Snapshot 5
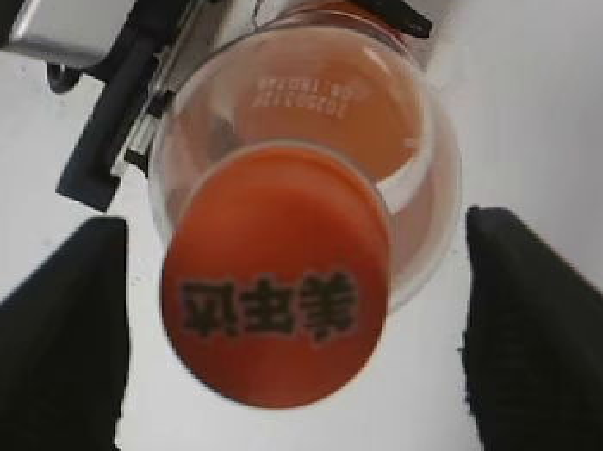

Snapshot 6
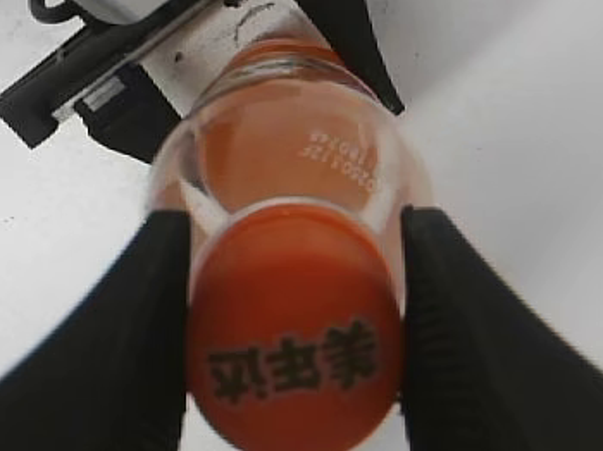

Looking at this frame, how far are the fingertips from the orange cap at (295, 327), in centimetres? 1.7
